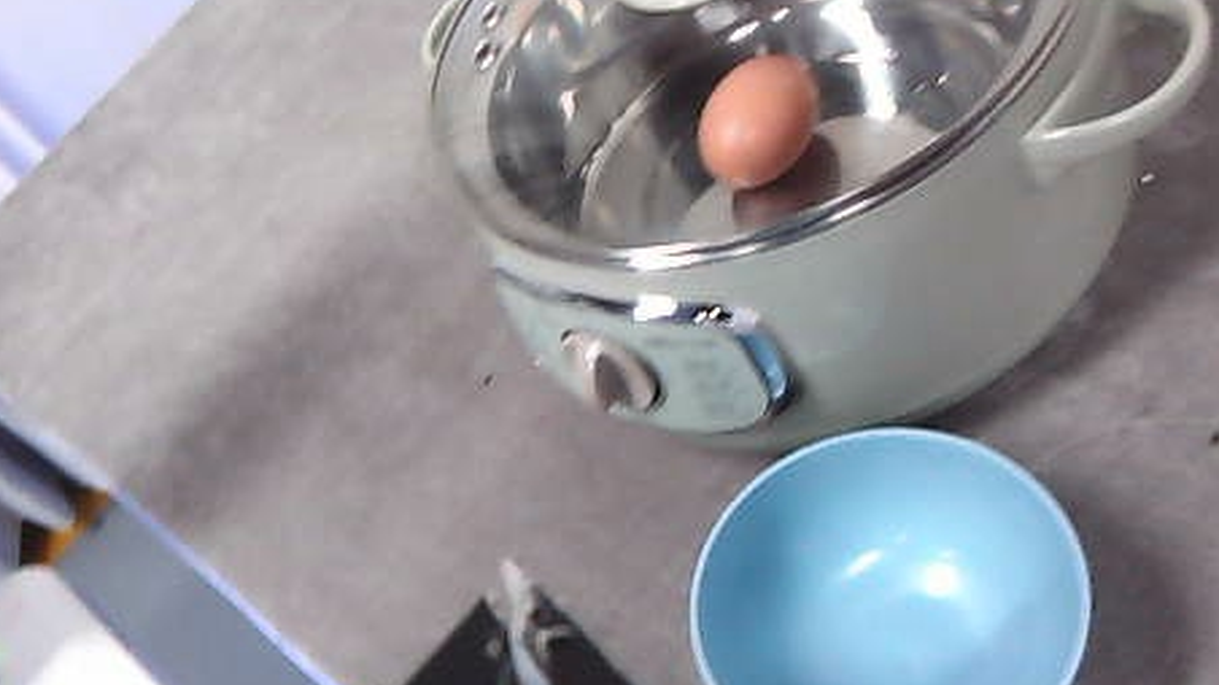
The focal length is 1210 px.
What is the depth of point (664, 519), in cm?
49.2
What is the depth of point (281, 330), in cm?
66.6
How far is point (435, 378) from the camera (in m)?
0.594
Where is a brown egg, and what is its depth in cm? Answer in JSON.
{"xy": [761, 109], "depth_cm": 47.1}
